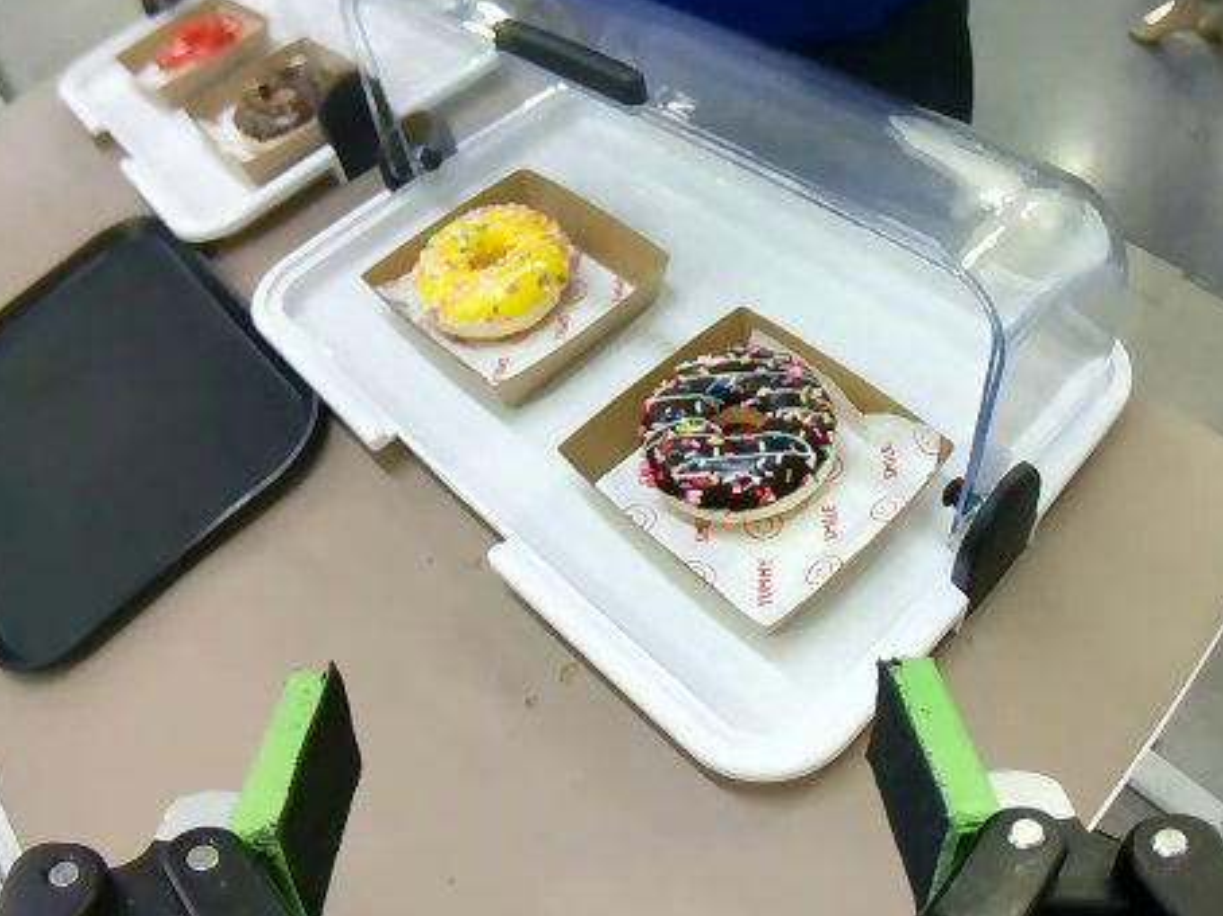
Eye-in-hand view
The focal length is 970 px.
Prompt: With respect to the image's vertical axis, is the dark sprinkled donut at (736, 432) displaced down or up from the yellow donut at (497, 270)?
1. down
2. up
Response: 1. down

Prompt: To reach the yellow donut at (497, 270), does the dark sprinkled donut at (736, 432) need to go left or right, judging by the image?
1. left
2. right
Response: 1. left

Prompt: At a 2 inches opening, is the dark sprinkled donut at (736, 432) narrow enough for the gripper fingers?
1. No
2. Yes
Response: 1. No

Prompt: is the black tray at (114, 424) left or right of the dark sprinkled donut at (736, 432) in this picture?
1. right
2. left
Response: 2. left

